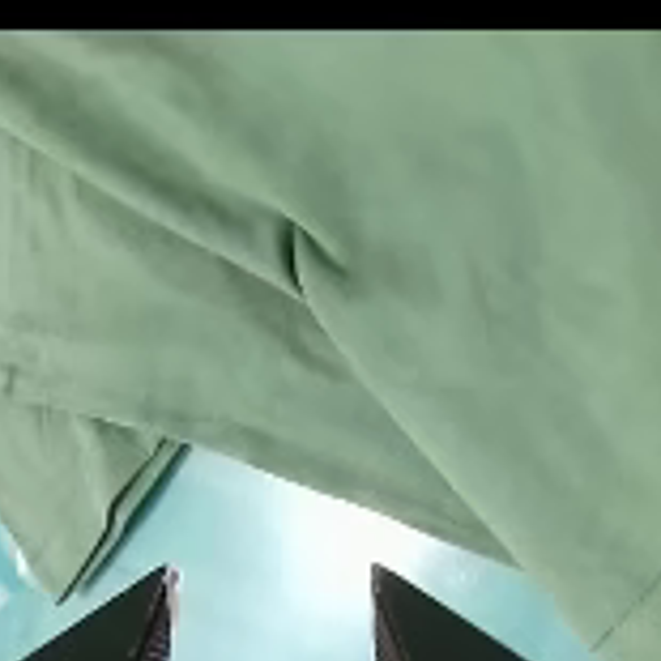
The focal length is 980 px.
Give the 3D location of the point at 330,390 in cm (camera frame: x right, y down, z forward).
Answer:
(0.0, 2.1, 35.4)

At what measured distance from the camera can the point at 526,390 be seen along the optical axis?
0.324 meters

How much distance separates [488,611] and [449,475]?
0.051 metres

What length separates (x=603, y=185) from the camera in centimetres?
31.1

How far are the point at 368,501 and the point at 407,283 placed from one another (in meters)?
0.080

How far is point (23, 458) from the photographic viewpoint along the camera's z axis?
1.356 ft

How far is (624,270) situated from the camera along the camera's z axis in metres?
0.310

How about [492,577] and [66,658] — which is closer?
[66,658]

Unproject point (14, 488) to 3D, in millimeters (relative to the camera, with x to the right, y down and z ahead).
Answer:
(-140, 69, 418)

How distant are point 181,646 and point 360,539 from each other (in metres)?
0.099

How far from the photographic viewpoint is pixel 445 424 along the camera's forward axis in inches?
13.10

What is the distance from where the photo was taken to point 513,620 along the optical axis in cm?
33.5

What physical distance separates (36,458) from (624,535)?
9.44 inches

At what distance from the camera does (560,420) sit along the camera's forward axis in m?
0.320

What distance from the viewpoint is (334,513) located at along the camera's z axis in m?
0.359

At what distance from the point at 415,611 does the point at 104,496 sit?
279 millimetres

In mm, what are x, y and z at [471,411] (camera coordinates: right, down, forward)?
(46, 27, 330)

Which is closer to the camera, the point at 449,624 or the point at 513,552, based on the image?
the point at 449,624

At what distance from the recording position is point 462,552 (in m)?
0.341
